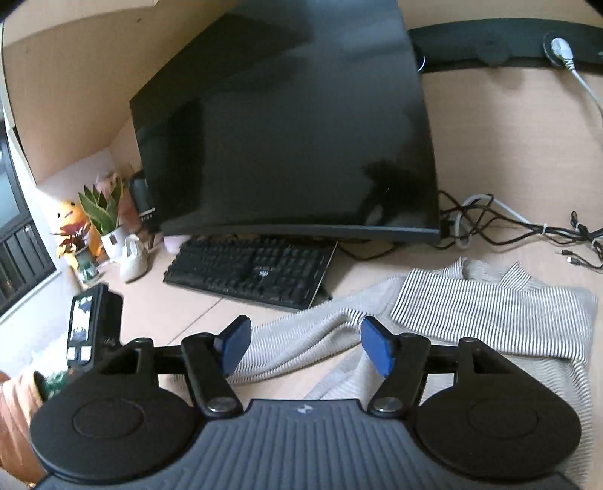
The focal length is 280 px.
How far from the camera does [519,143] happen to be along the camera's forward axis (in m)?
0.326

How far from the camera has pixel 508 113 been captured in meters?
0.312

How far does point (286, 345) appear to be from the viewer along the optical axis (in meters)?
0.322

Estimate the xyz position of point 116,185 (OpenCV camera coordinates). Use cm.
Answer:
(-82.2, -30.1, 98.9)

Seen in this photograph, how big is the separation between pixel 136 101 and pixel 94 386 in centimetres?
70.7

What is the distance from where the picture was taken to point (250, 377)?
11.60 inches

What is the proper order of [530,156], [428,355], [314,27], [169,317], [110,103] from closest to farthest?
[428,355]
[314,27]
[530,156]
[169,317]
[110,103]

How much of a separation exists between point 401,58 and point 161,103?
469mm

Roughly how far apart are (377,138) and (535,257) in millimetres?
306

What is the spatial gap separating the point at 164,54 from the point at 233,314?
601 mm

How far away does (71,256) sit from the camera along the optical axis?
93.3 cm

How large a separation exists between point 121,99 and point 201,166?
54.9 cm

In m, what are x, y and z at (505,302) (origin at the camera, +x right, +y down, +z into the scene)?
(0.231, 0.055, 0.266)

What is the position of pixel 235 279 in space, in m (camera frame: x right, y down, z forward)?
(-0.120, 0.041, 0.464)

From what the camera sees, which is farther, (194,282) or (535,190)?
(194,282)

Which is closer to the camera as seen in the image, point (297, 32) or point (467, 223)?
point (297, 32)

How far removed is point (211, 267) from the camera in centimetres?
51.9

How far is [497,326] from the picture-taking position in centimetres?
24.9

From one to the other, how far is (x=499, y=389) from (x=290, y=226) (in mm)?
367

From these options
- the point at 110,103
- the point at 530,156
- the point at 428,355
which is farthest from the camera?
the point at 110,103

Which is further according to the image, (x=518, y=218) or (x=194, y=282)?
(x=194, y=282)

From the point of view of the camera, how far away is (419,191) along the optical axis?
0.277 meters

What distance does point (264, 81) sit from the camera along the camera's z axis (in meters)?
0.319
